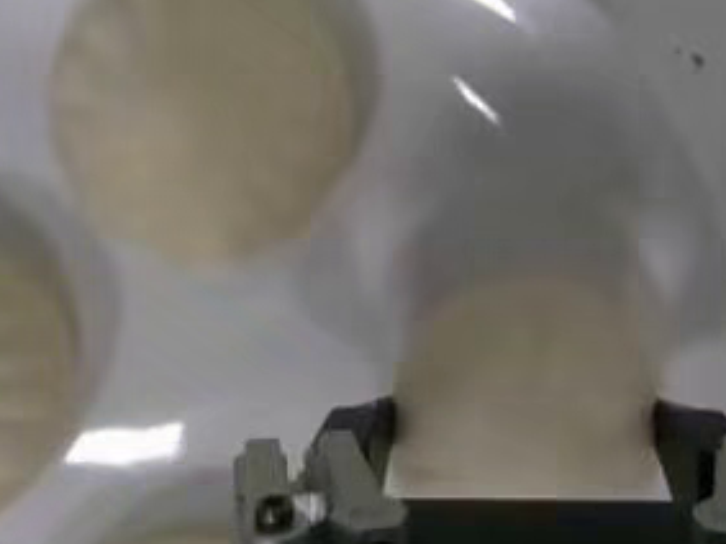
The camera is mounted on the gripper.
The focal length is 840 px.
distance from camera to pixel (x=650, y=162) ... 0.246 m
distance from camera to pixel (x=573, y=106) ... 0.242 m
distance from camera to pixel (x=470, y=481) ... 0.231 m
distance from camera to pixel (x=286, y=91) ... 0.251 m
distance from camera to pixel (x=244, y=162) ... 0.253 m
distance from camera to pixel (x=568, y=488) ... 0.226 m
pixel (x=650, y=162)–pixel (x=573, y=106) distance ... 0.030 m
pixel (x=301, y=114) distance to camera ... 0.252 m
